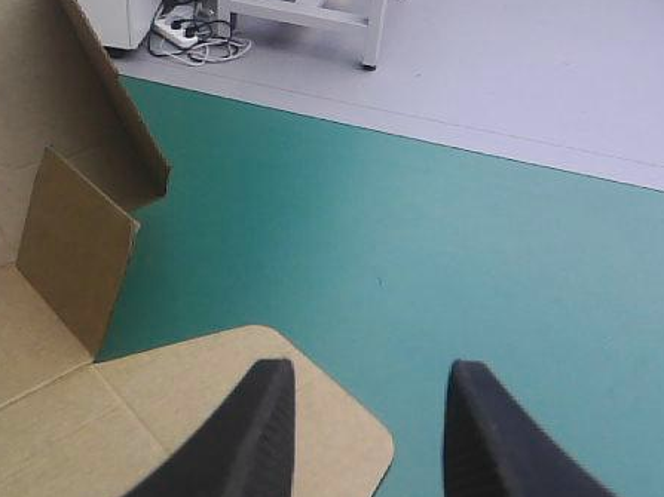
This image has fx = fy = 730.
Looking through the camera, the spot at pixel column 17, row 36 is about 45.8cm away.
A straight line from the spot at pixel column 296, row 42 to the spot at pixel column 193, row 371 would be 273.6cm long.
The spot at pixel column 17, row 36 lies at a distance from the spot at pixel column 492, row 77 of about 260.7cm.
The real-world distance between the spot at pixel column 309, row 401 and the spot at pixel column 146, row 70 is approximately 252.0cm.
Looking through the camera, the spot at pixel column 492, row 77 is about 286.8cm away.
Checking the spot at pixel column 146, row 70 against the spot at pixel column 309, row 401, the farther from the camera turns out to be the spot at pixel column 146, row 70.
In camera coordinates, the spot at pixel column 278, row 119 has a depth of 68.3cm.
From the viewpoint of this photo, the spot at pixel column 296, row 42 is 299.8cm away.
